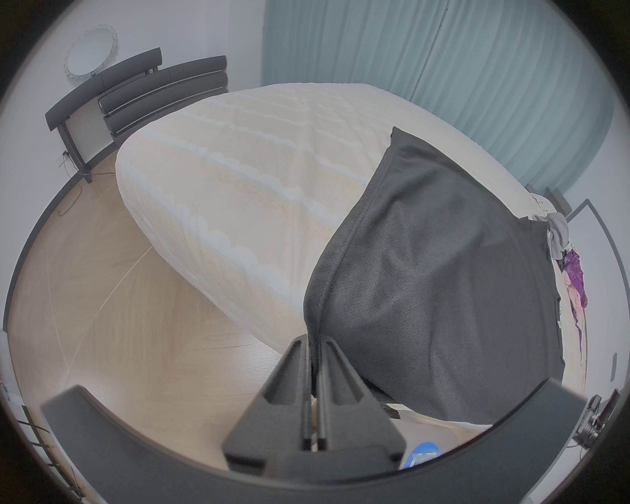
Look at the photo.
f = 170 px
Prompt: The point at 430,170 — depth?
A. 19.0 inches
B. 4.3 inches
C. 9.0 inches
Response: C

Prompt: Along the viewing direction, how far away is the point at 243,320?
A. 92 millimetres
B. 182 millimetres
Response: B

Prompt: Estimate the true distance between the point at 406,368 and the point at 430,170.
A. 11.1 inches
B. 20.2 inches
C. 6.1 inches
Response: A

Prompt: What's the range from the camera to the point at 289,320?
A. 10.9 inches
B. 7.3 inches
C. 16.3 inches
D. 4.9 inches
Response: D

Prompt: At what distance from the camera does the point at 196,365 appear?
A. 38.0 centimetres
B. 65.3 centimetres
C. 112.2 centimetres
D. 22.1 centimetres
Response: A

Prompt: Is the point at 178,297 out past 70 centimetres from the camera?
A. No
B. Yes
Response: A

